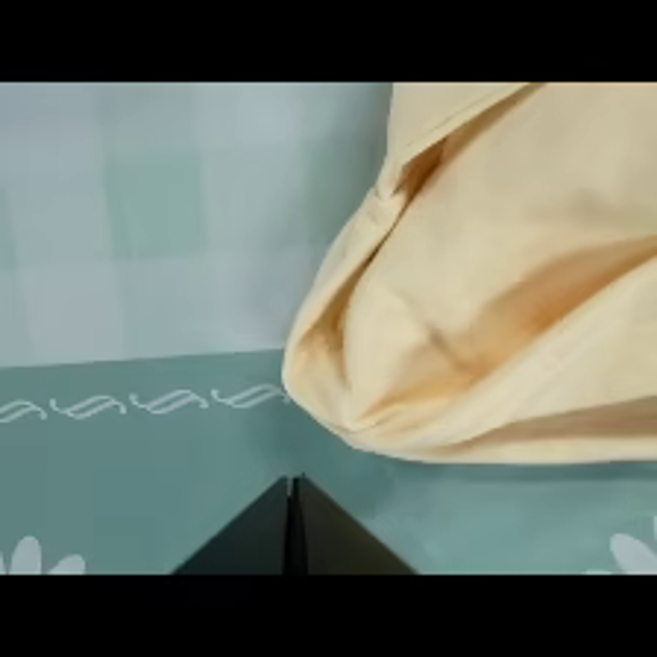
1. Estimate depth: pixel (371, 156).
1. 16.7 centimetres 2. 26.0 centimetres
2.
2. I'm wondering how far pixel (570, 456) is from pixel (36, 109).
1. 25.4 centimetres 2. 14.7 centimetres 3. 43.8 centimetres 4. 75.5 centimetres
1.
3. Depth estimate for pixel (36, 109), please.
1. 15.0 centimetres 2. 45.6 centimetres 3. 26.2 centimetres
3.
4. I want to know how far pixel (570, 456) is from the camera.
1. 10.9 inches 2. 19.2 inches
1.
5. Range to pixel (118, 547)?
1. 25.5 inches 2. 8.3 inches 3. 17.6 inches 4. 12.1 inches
4.
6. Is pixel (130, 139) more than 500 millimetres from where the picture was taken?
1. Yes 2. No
2.
